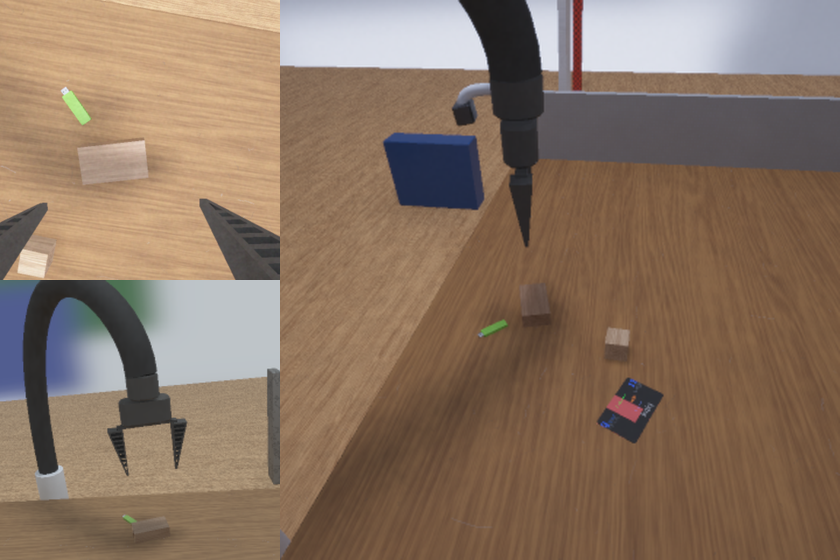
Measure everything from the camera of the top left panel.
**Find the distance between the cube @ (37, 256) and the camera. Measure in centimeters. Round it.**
29 cm.

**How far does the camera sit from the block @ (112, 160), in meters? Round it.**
0.28 m.

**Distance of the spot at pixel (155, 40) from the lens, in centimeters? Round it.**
28 cm.

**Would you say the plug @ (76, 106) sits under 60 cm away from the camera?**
Yes.

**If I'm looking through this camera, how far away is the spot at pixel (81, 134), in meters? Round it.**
0.30 m.

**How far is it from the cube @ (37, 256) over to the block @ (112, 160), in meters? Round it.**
0.15 m.

